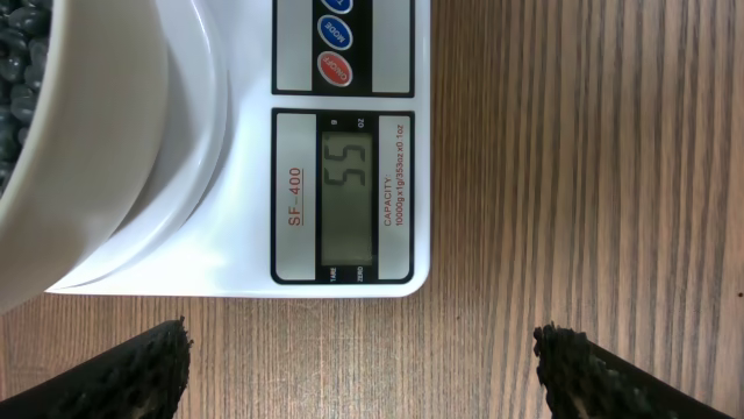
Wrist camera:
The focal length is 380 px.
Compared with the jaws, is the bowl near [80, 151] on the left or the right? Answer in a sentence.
In this image, the bowl near [80, 151] sits on the gripper's left.

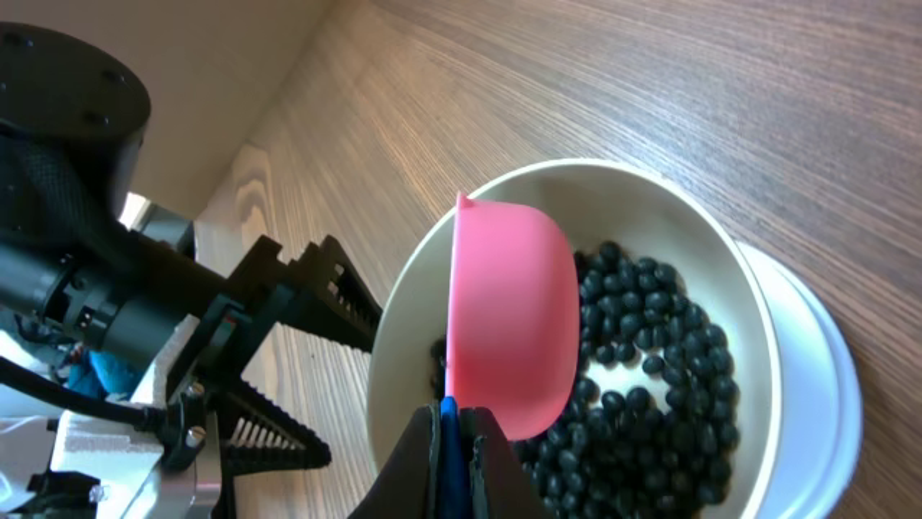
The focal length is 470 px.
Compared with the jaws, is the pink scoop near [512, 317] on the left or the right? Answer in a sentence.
In this image, the pink scoop near [512, 317] sits on the gripper's right.

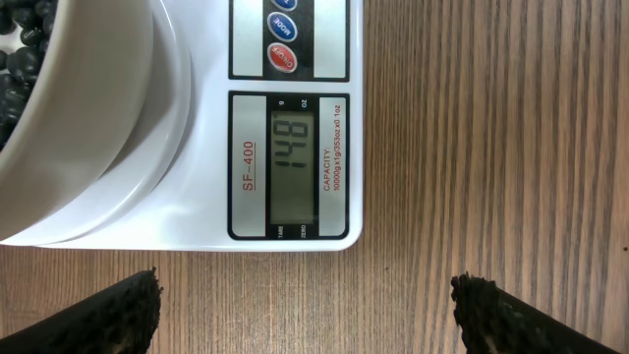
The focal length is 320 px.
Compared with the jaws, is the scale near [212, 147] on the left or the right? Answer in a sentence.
In this image, the scale near [212, 147] sits on the gripper's left.

